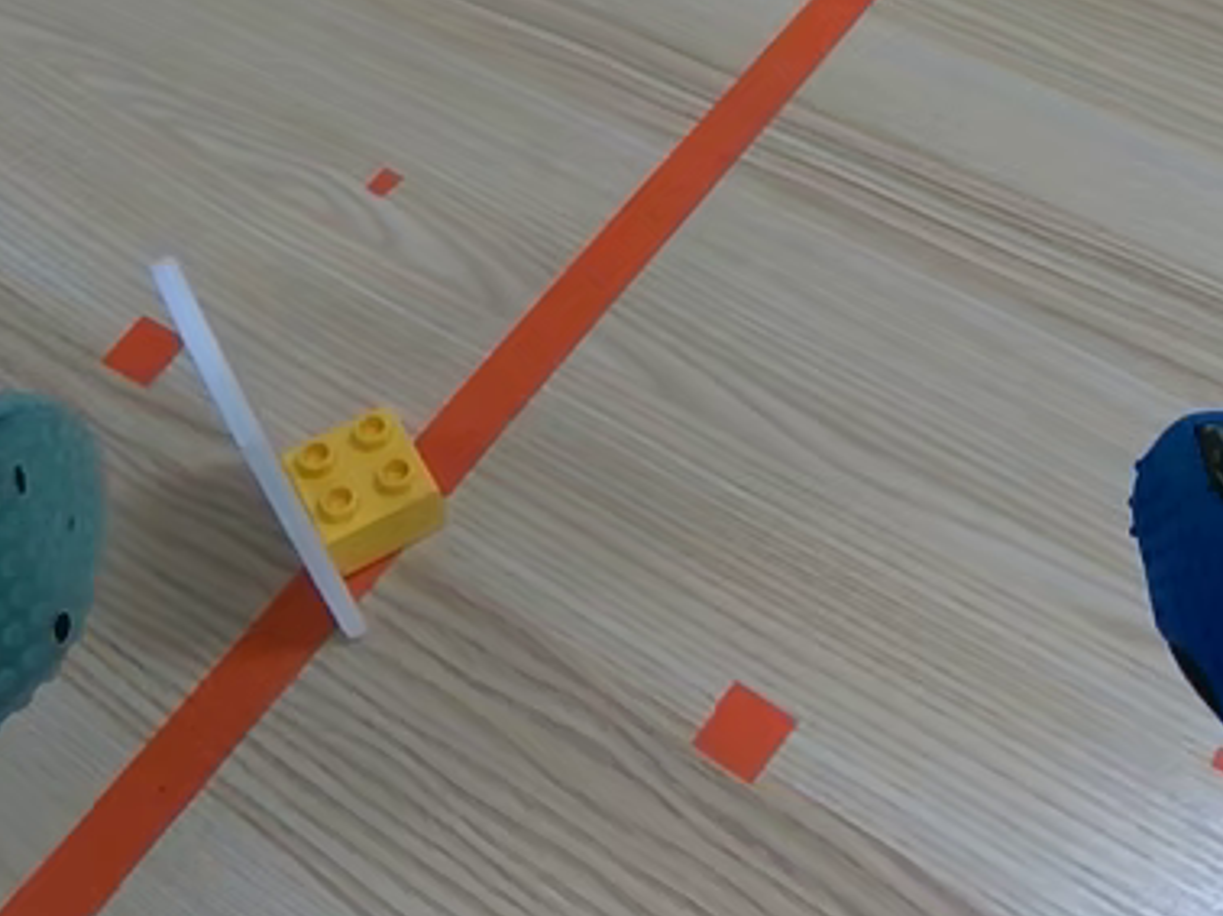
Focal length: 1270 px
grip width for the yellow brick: 1.2 in
